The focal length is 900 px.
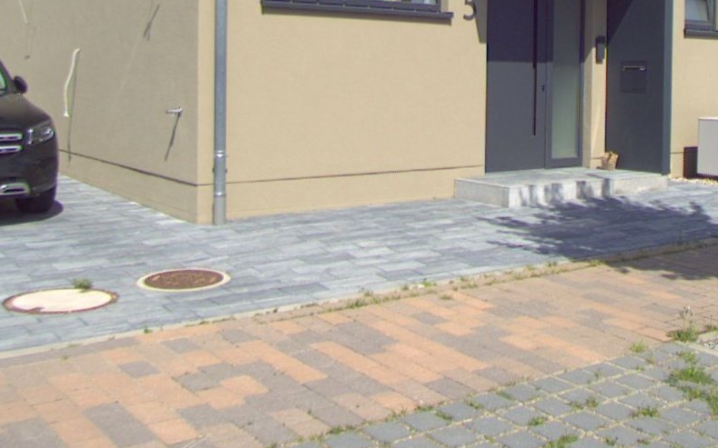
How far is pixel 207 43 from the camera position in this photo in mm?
8075

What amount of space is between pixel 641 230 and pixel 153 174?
4777 millimetres

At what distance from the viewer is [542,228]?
8.17 meters

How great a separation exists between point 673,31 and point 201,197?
227 inches

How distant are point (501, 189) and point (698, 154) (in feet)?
14.3

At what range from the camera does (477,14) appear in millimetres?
9693

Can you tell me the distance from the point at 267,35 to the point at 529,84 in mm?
3545

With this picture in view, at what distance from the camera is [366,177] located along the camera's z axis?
30.2 ft

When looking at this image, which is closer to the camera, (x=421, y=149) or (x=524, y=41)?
(x=421, y=149)

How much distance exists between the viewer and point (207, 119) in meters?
8.17

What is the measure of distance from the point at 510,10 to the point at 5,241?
5813 mm

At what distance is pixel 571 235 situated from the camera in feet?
26.1

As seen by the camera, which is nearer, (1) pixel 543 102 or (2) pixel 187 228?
(2) pixel 187 228

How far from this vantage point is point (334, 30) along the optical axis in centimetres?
873

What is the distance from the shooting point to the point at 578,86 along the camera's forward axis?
11.0 m

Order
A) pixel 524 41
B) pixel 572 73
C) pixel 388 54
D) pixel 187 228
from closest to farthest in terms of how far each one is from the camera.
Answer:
pixel 187 228 → pixel 388 54 → pixel 524 41 → pixel 572 73

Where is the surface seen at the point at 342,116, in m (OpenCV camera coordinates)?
(-0.16, -1.02, 8.94)

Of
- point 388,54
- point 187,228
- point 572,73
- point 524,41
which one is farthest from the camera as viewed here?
point 572,73

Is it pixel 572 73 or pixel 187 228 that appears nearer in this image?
pixel 187 228

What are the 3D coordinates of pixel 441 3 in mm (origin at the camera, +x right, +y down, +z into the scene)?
(903, -2301, 9580)

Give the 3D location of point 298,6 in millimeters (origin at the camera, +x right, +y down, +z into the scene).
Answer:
(-573, -1982, 8490)

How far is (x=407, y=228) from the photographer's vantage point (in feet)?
26.0

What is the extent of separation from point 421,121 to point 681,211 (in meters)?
2.83
